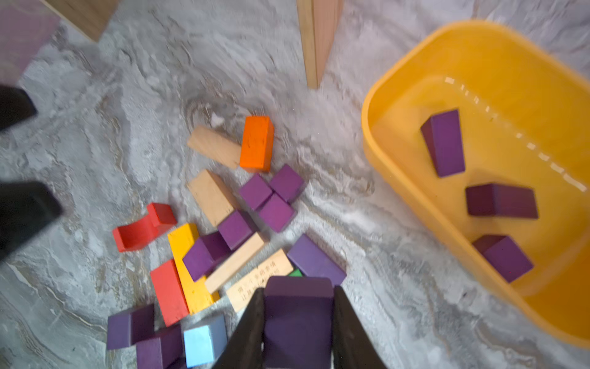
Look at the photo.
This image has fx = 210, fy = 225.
So how far away from us is point [476, 95] in this picture?
23.6 cm
What's the depth of point [286, 337] in this frame?
8.3 cm
How far is point [273, 119] from where the picture was taken?
27.7 cm
Give the depth of point [204, 248] relative to the camera.
21.5 cm
How far does point [533, 349] lie from the point of view of this shot?
19.2 cm
Point [201, 49] — depth?
31.7 cm
How far does point [476, 95] sit from point [273, 119]?
23.9 cm
What is the direct line distance between point [204, 248] and point [486, 62]?
33.9 cm
